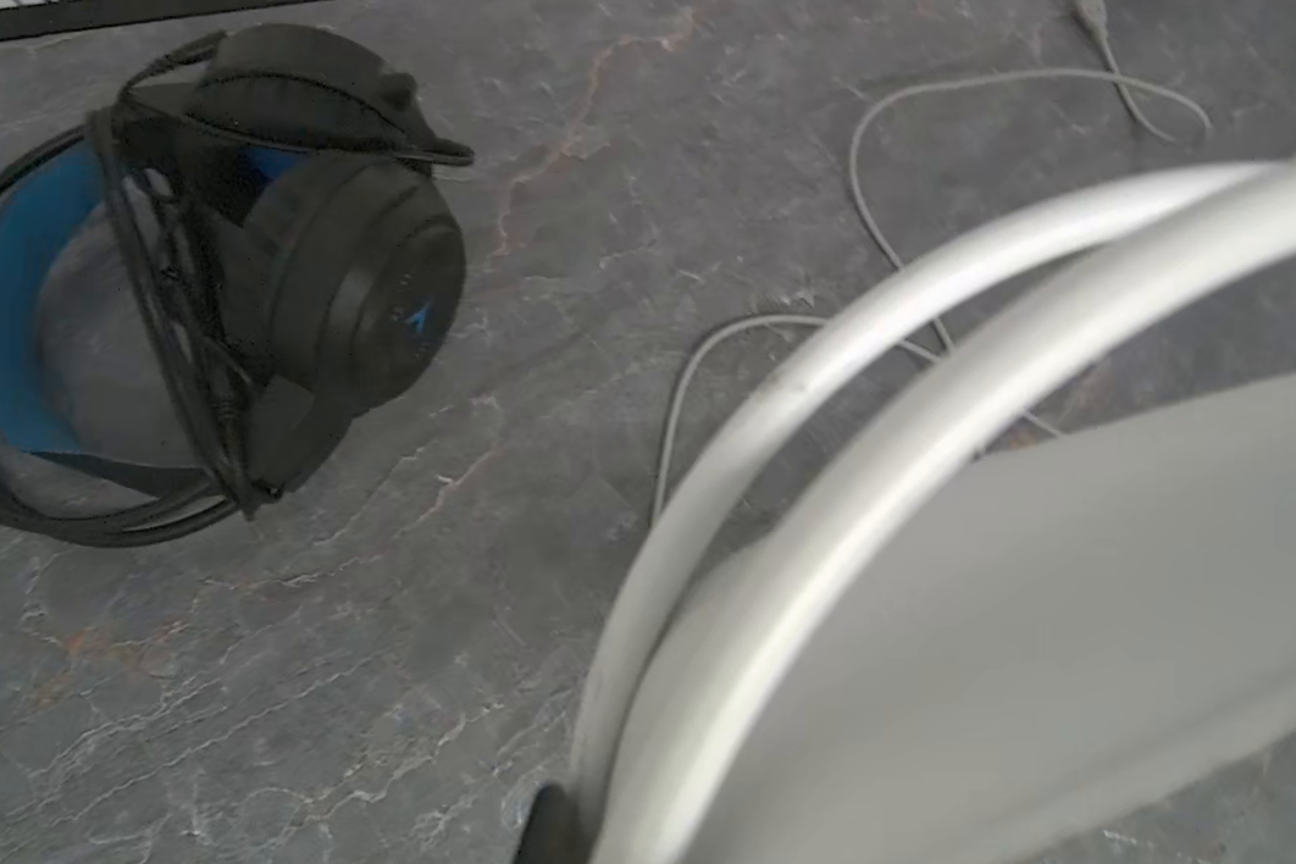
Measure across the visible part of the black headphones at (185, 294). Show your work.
Physical span ≈ 17.3 cm
Endpoints: (56, 138), (322, 459)
Apparent span = √((322 − 56)² + (459 − 138)²) = 417 px
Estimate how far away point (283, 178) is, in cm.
29.7
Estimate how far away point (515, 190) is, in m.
0.424
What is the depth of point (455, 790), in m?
0.319
